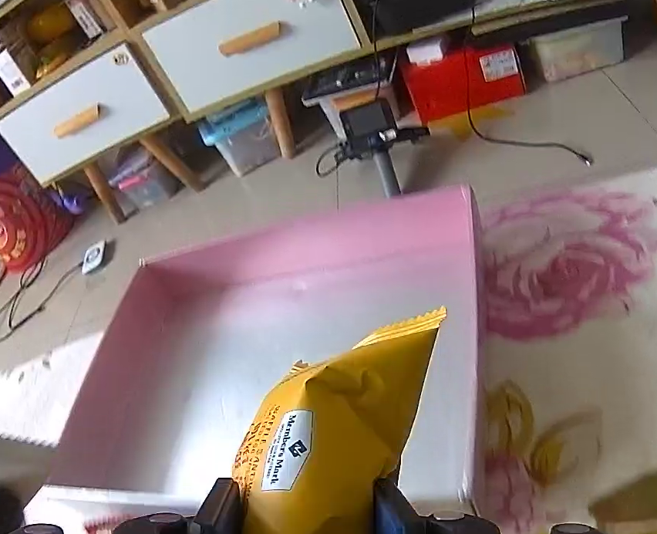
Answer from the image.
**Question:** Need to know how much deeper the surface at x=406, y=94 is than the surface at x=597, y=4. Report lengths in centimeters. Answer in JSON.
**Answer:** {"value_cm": 18.9}

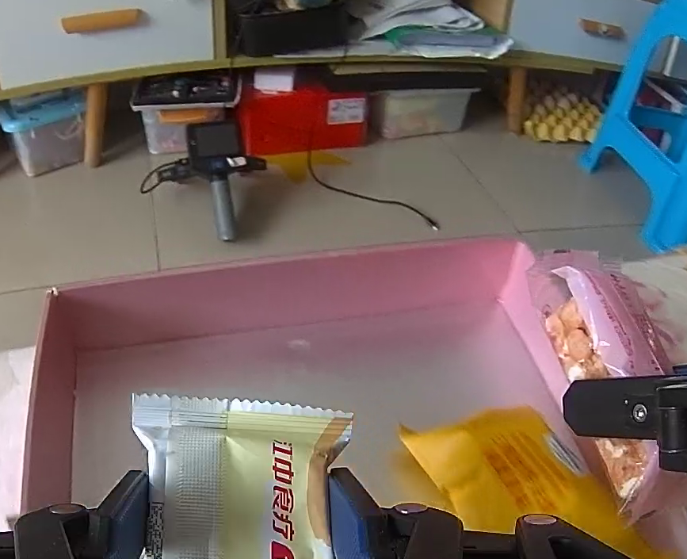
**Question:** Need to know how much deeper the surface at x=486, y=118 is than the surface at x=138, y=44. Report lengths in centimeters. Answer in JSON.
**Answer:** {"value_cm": 43.0}

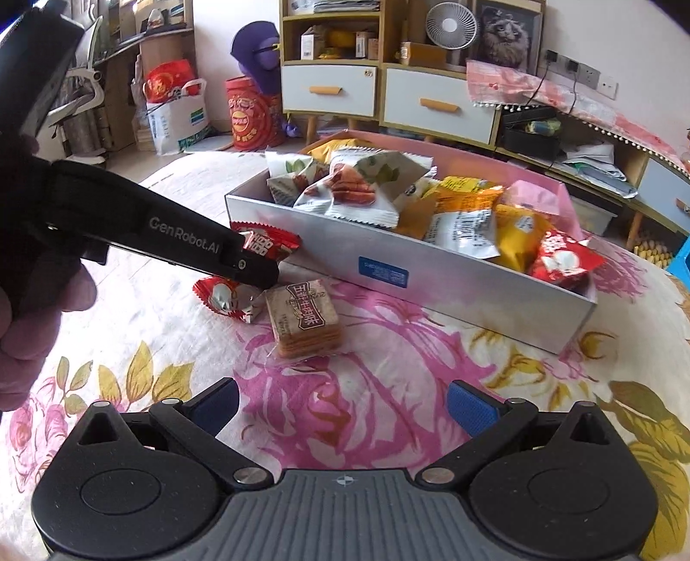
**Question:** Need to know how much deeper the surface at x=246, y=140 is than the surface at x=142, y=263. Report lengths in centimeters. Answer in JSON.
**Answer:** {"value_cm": 98.8}

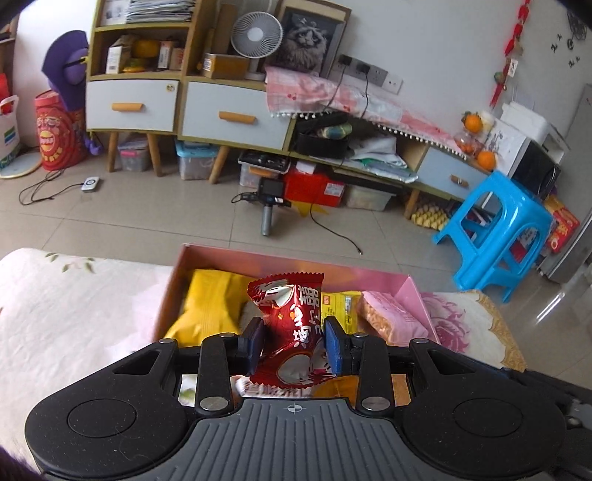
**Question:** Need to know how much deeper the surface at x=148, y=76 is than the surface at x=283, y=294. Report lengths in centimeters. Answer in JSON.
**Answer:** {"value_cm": 50.1}

